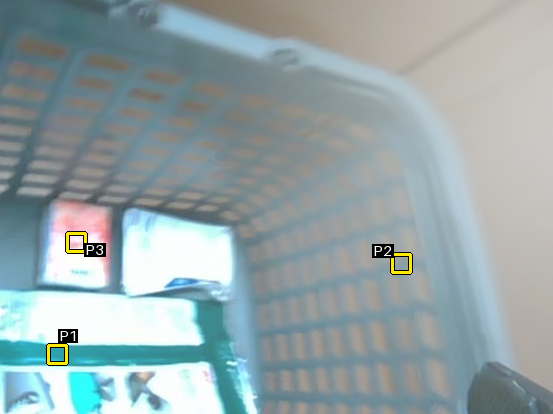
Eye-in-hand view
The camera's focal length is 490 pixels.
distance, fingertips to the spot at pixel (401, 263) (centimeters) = 32.8
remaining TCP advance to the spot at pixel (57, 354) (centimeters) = 22.3
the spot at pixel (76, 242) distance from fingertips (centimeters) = 35.7
